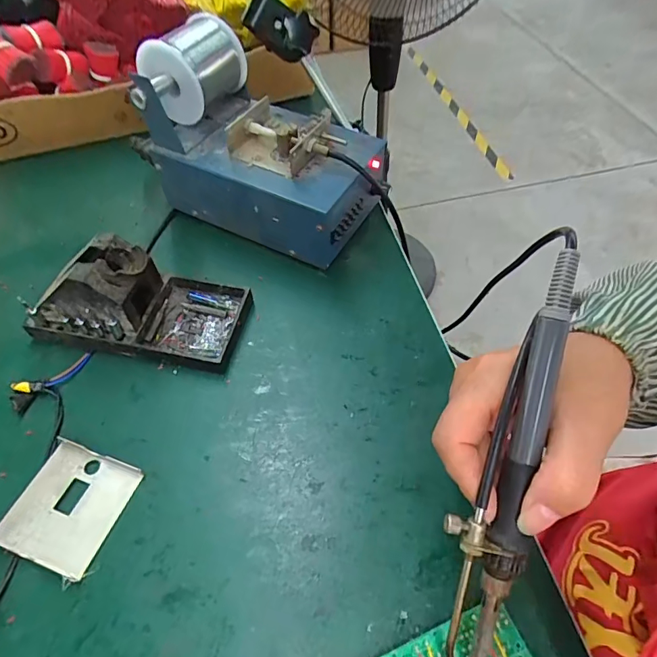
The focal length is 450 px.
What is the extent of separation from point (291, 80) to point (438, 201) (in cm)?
129.0

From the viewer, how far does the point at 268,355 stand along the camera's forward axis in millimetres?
360

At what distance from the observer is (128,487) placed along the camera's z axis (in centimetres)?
29.7

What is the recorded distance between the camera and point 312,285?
0.404 m

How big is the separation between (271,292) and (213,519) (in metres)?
0.188

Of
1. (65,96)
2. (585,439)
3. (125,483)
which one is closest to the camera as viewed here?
(585,439)

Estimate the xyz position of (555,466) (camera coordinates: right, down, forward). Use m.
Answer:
(0.097, 0.059, 0.195)

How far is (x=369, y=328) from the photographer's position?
378 millimetres

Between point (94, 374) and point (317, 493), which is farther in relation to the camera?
point (94, 374)

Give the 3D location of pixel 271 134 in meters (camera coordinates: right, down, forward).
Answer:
(-0.051, -0.172, 0.402)

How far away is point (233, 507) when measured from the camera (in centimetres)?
29.2

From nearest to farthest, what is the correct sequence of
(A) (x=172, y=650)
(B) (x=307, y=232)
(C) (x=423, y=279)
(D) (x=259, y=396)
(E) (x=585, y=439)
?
(E) (x=585, y=439) → (A) (x=172, y=650) → (D) (x=259, y=396) → (B) (x=307, y=232) → (C) (x=423, y=279)

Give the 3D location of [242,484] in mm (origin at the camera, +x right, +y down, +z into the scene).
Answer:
(-57, 103, 300)

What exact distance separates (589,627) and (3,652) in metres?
0.346

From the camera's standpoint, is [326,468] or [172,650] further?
[326,468]

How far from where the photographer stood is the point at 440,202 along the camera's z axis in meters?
1.855

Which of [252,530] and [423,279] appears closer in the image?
[252,530]

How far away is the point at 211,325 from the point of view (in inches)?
14.43

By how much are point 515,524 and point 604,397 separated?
0.233 feet

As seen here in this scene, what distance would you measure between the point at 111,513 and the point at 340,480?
0.146m

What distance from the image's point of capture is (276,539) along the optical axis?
0.922ft

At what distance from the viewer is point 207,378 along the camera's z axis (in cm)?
34.8

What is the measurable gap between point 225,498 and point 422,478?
0.130 metres
